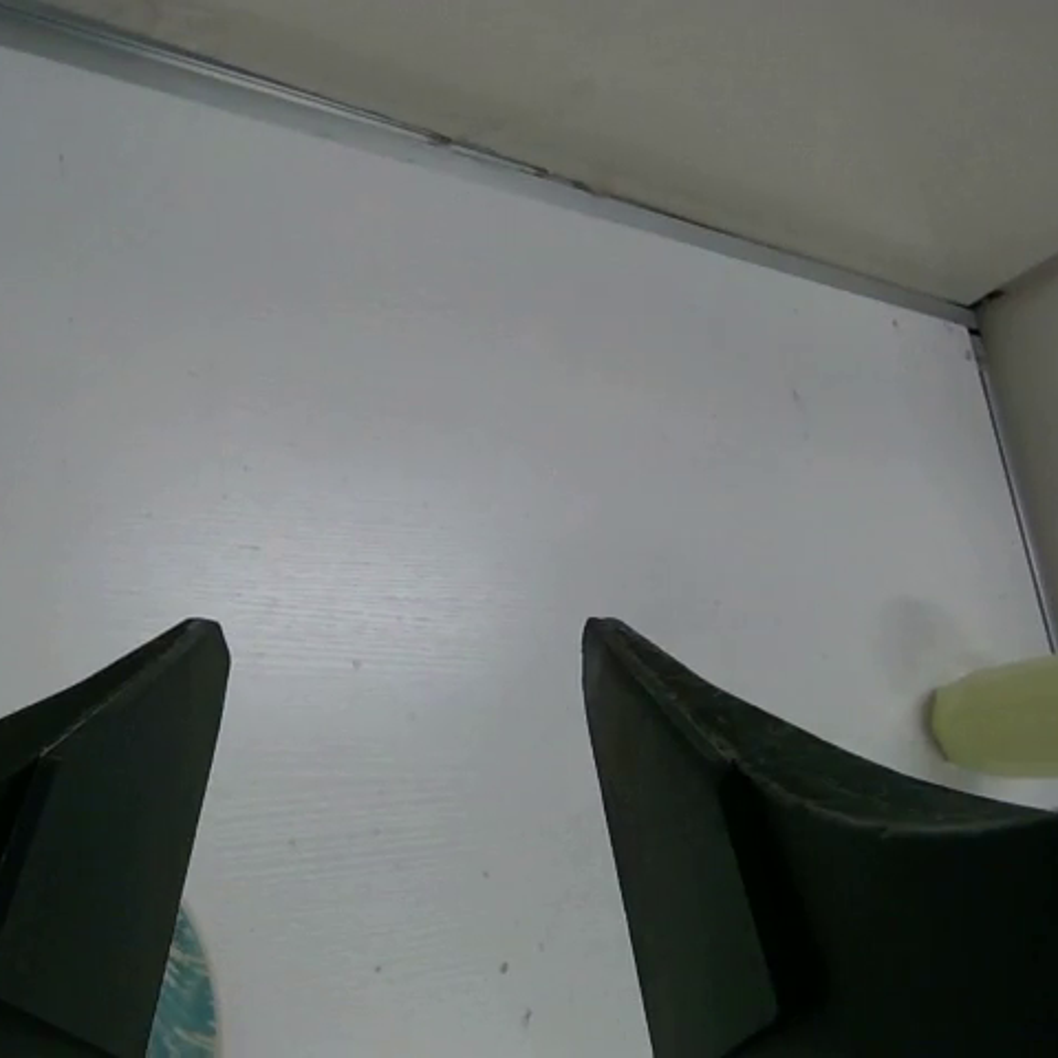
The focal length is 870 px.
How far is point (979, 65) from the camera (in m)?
0.579
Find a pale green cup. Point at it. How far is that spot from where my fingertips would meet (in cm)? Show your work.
Where the fingertips would meet: at (397, 635), depth: about 14.9 cm
Pale green cup: at (1026, 715), depth: about 57.8 cm
Forward = object depth - fingertip depth = 57.8 - 14.9 = 42.9 cm
Right of the fingertips: about 40.9 cm
Down from the fingertips: about 10.2 cm
Straight-line distance = sqrt(forward^2 + right^2 + down^2) = sqrt(42.9^2 + 40.9^2 + 10.2^2) = 60.1 cm
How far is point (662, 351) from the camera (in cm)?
62.5
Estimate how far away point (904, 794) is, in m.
0.072
